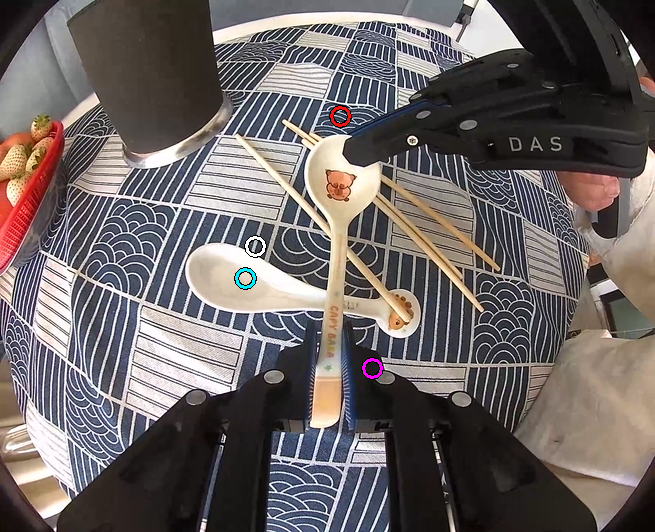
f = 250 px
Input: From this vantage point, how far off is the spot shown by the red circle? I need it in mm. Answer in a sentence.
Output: The spot shown by the red circle has a depth from the camera of 204mm.
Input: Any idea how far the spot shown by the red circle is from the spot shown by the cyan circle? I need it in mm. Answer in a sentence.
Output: A string stretched from the spot shown by the red circle to the spot shown by the cyan circle would measure 172mm.
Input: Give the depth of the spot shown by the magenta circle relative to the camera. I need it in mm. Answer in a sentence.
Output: The spot shown by the magenta circle appears at a camera distance of 86mm.
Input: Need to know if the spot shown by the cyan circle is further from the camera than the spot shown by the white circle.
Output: no
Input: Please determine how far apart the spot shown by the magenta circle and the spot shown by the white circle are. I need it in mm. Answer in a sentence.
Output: The direct distance between the spot shown by the magenta circle and the spot shown by the white circle works out to 104mm.
